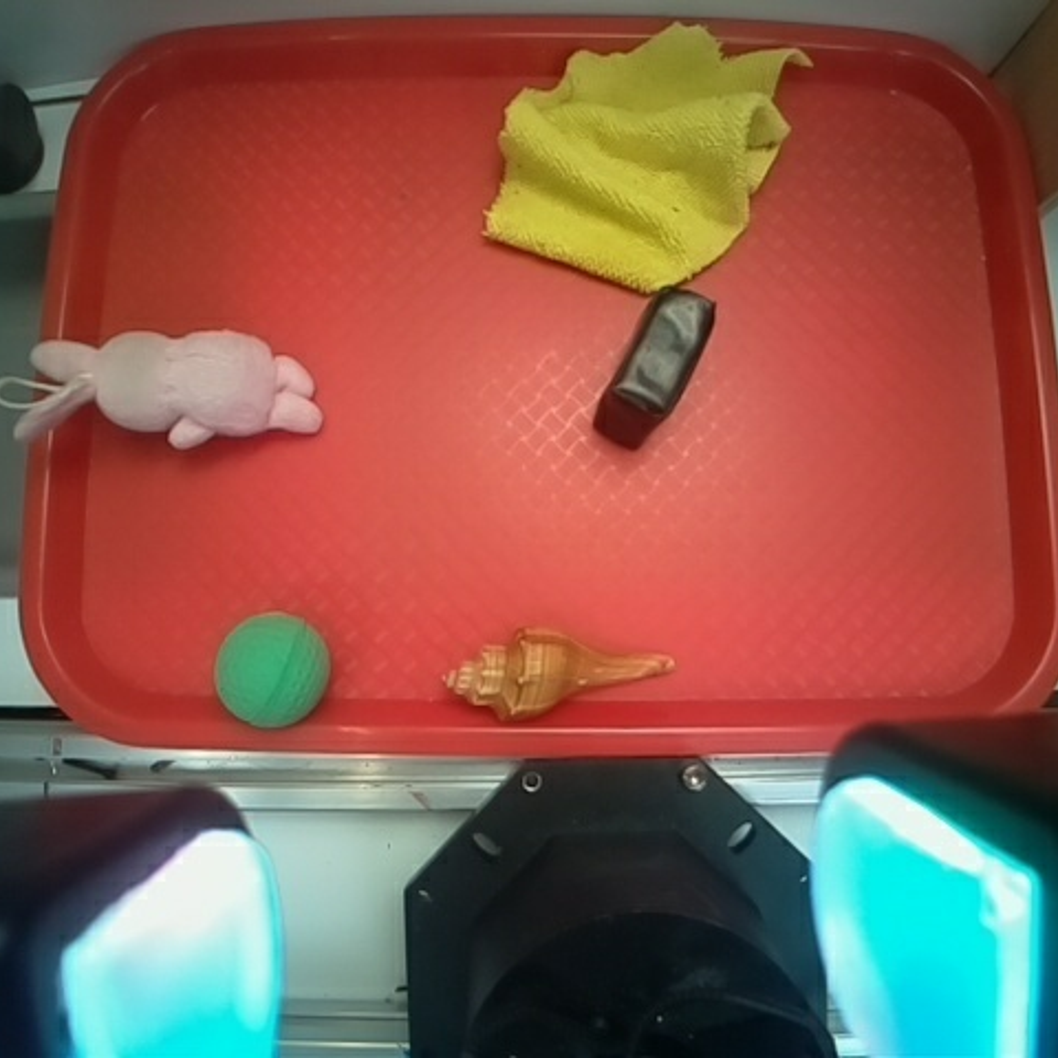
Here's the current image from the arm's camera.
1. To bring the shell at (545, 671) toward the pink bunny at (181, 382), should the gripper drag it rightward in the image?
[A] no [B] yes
[A] no
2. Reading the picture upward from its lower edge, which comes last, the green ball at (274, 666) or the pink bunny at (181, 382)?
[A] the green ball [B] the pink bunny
[B] the pink bunny
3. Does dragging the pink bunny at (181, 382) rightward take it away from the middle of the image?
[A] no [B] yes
[A] no
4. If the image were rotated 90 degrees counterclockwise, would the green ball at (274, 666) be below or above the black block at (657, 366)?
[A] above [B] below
[B] below
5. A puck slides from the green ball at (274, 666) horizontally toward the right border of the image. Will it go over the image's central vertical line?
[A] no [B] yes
[B] yes
